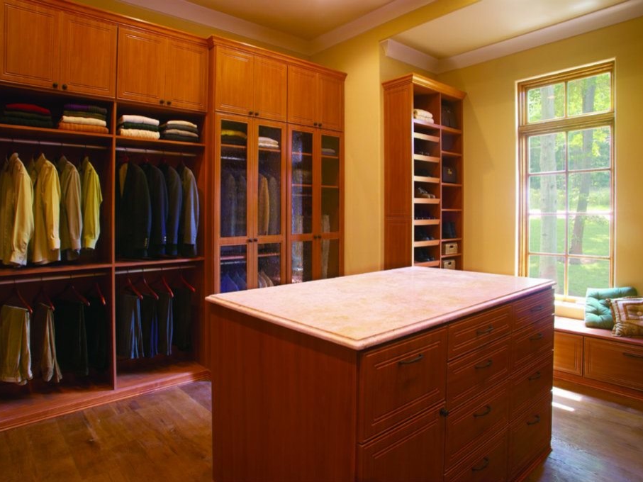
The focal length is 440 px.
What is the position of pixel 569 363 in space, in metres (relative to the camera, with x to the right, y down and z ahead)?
(1.94, 0.95, 3.41)

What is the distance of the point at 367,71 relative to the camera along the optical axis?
4.15 meters

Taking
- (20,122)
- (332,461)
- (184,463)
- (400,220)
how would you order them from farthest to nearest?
(400,220) > (20,122) > (184,463) > (332,461)

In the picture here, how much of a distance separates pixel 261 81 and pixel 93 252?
193 cm

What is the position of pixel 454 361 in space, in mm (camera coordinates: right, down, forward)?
(525, 473, 1721)

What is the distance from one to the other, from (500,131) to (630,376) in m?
2.35

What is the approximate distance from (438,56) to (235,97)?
2.24 metres

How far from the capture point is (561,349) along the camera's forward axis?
3441mm

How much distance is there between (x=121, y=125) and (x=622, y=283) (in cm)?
406

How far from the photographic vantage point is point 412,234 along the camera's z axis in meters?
3.92

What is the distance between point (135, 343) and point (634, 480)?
125 inches

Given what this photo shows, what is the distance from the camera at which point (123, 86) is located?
3.11 metres

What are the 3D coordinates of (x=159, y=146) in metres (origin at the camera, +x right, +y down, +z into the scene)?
(-1.32, -0.77, 3.56)

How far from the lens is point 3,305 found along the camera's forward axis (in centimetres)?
280

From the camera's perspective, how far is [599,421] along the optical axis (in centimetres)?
278

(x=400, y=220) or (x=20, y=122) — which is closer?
(x=20, y=122)

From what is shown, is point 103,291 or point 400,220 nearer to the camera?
point 103,291

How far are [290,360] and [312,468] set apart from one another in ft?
1.18

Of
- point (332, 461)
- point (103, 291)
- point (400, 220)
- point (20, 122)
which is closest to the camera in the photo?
point (332, 461)

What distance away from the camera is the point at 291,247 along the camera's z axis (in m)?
3.95

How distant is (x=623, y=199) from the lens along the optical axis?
3.48 metres

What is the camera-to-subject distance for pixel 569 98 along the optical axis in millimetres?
3853

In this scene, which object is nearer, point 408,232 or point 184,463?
point 184,463
